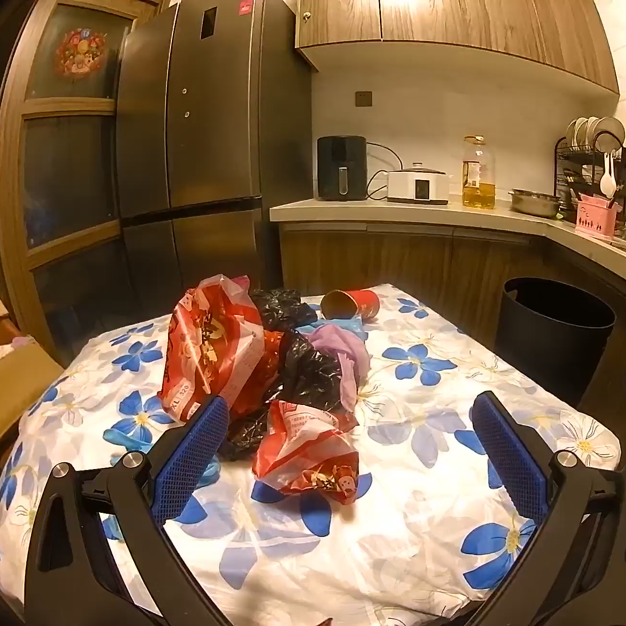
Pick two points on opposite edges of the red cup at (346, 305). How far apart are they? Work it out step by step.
Real size ≈ 10.2 cm
Edges: (320, 305), (379, 305)
Apparent size = 379 − 320 = 59 px
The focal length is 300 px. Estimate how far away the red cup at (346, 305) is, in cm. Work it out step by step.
Distance from the camera = focal length × real size ÷ apparent size = 300 × 10.2 ÷ 59 = 51.9 cm
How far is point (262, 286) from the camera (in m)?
1.00
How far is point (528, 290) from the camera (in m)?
0.53
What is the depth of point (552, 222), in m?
0.93
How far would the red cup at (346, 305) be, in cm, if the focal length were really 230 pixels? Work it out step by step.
Distance from the camera = focal length × real size ÷ apparent size = 230 × 10.2 ÷ 59 = 39.8 cm
